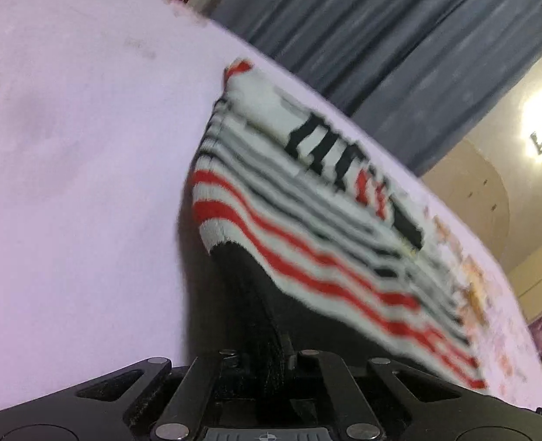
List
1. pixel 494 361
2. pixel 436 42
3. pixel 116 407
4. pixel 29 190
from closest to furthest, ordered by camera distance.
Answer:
pixel 116 407 < pixel 29 190 < pixel 494 361 < pixel 436 42

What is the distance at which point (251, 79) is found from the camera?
419mm

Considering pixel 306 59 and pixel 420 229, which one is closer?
pixel 420 229

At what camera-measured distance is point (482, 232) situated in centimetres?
222.9

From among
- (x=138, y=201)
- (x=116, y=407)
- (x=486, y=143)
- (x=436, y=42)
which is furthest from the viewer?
(x=486, y=143)

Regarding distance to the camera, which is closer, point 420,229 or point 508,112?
point 420,229

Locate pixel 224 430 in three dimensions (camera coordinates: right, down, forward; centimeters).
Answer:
(-1.0, 4.3, 5.6)

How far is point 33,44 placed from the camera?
0.183 metres

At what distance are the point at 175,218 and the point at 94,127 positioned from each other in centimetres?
8.2

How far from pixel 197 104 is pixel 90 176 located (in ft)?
0.511

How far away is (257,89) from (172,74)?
0.141 meters

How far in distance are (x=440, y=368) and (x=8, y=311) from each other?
321 millimetres

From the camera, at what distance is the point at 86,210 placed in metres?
0.138

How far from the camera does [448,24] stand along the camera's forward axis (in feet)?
4.505

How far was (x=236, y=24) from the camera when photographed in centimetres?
147.0

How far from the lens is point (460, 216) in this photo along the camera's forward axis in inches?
84.53

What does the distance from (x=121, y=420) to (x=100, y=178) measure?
0.133 m

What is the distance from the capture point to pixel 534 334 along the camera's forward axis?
2002 millimetres

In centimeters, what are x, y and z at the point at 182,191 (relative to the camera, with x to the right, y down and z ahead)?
(-5.3, -1.8, 19.2)

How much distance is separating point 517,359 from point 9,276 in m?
0.875

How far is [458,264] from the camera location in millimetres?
618

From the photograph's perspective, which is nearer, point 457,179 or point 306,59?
point 306,59

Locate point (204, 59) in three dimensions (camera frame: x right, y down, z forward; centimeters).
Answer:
(-8.4, -21.0, 38.0)
